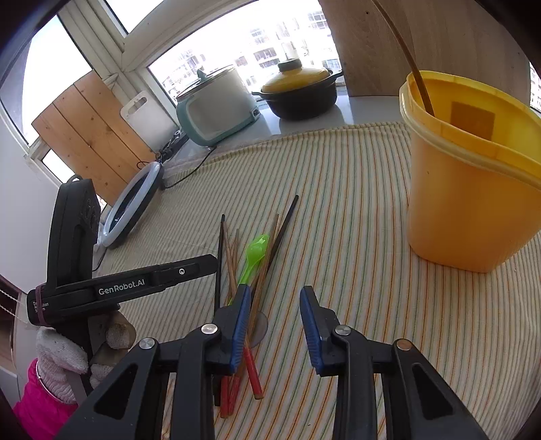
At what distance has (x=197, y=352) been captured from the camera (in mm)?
63

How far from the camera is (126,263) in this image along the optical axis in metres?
0.34

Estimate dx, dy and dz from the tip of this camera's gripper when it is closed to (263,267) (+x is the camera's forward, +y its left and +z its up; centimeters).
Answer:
(8.6, 1.0, 0.3)

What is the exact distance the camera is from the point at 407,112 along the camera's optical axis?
81 millimetres

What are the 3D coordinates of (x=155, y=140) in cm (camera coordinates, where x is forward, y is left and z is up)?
(59.1, 41.1, 33.3)

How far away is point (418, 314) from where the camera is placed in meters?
0.14

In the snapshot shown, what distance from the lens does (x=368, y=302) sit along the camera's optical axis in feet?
0.54

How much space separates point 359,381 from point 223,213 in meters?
0.28

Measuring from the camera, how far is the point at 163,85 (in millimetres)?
536

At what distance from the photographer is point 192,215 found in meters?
0.33

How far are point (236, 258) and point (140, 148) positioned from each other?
0.59 meters

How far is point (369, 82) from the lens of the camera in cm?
32.6

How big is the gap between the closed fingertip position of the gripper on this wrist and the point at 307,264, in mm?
87

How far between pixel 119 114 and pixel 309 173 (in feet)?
2.11

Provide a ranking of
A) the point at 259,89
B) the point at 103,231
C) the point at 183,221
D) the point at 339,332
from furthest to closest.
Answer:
the point at 103,231 > the point at 259,89 > the point at 183,221 > the point at 339,332

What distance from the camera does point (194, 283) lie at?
0.25 m

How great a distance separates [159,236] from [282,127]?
0.32 m

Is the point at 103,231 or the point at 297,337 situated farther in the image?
the point at 103,231

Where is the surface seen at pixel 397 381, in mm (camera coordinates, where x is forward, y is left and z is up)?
(50, -44, -51)

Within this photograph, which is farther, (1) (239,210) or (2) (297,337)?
(1) (239,210)

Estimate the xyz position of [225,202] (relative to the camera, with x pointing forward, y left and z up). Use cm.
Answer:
(31.2, 7.2, 5.1)

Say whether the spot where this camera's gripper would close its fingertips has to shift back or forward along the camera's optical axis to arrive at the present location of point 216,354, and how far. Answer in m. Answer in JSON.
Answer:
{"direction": "back", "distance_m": 0.062}

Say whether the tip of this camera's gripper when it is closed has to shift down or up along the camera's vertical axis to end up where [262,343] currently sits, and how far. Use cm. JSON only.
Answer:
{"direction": "down", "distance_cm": 6.7}

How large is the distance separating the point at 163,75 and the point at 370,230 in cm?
80.6

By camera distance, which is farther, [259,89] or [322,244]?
[259,89]

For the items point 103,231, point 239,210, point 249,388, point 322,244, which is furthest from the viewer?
point 103,231

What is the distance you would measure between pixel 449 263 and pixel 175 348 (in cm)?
21.2
